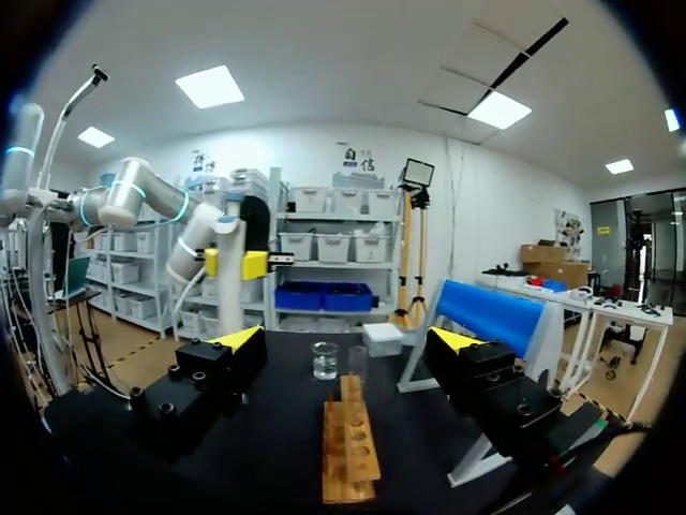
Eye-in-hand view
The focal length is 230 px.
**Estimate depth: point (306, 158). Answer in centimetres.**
245.8 centimetres

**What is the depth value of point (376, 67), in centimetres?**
147.9 centimetres

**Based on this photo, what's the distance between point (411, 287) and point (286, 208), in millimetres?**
1597 millimetres

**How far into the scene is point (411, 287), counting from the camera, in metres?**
2.484 metres

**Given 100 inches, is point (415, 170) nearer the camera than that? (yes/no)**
yes

